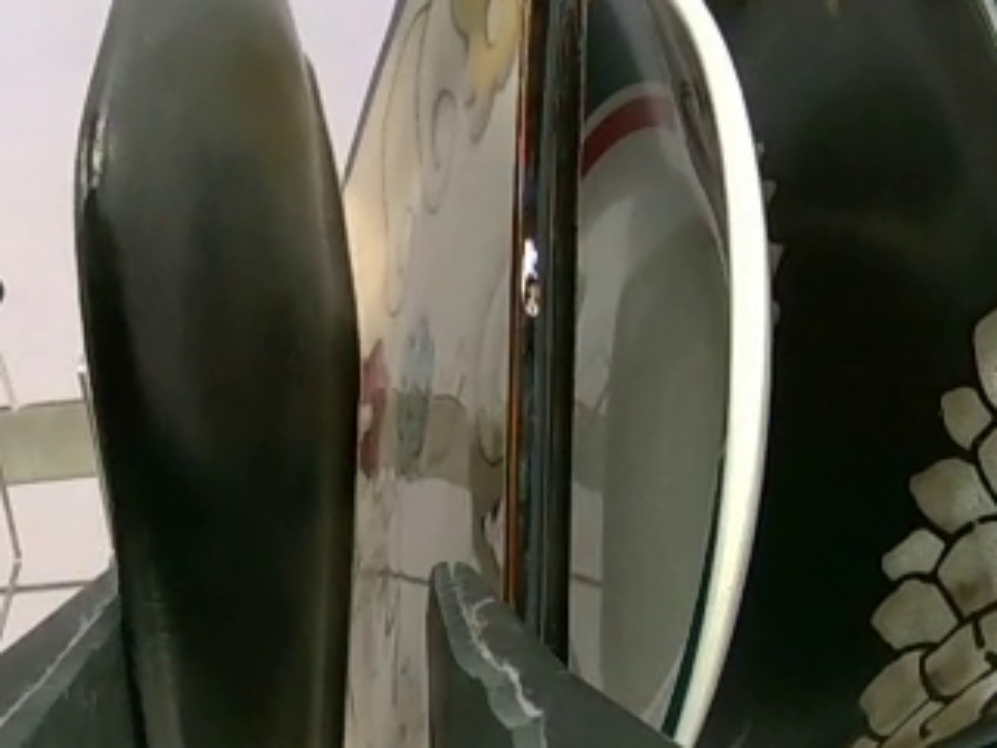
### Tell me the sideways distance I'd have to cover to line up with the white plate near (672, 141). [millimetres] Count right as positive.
70

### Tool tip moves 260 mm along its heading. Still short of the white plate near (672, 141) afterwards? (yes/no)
no

